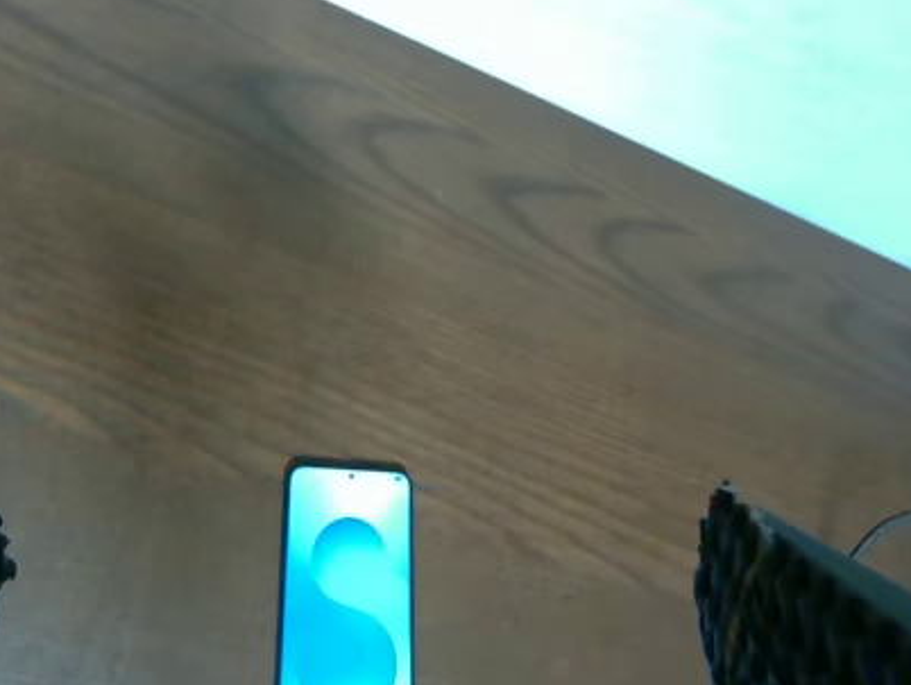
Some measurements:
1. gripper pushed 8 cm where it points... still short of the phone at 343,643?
yes
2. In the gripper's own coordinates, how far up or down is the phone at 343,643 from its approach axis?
down by 26.6 cm
